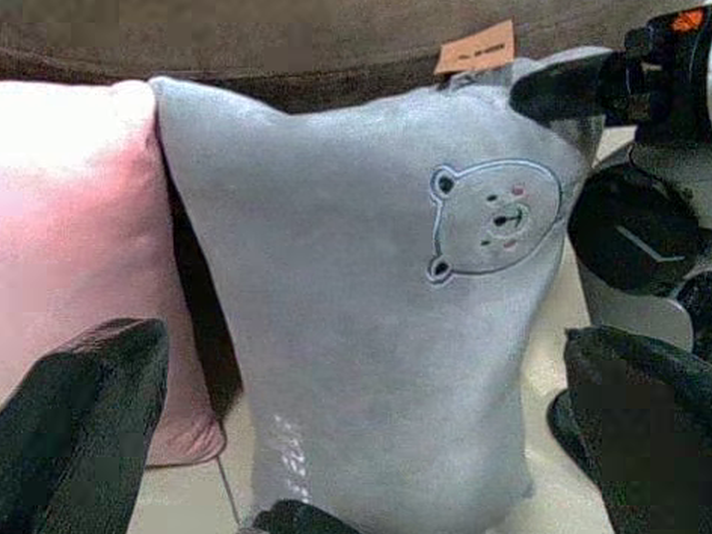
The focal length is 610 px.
Figure out the length of the orange tag at (x=487, y=50). Give it in cm. Return JSON. -> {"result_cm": 4.6}
Tell me the distance from the viewpoint to the pillow at (x=2, y=220). Give it in cm. Return JSON. -> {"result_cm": 34.7}
I want to know how far the orange tag at (x=487, y=50) is from the camera. Give it in cm. Return JSON. -> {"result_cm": 35.7}
